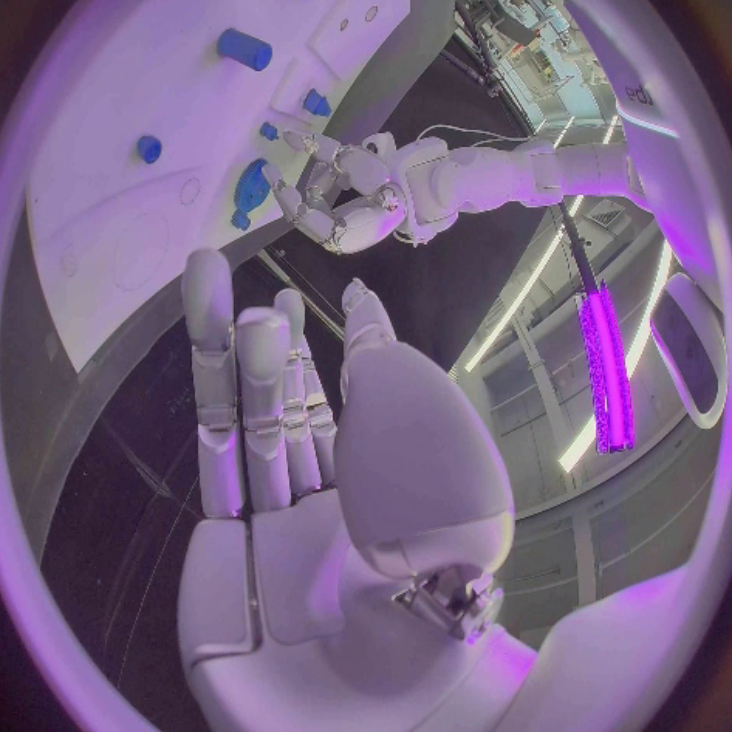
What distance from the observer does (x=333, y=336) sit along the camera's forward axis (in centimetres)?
106.8

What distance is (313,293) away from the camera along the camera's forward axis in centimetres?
108.0

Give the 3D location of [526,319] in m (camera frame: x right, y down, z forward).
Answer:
(2.355, -0.533, 2.500)

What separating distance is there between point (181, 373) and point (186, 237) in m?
0.654

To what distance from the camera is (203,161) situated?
0.386 ft

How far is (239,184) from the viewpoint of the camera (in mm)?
186

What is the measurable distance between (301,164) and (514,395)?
2.962 meters

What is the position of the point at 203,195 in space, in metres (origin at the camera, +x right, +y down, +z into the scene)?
(-0.166, -0.141, 0.147)

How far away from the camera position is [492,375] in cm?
281.9

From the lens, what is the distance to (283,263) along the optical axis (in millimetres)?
1053

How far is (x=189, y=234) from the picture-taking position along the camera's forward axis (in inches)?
6.35

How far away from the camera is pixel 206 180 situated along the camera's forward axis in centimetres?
13.7

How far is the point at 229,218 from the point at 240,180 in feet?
0.167

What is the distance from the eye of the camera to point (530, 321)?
2.496 metres

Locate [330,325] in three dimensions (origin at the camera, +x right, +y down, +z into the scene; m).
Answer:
(-0.186, -0.169, 1.071)
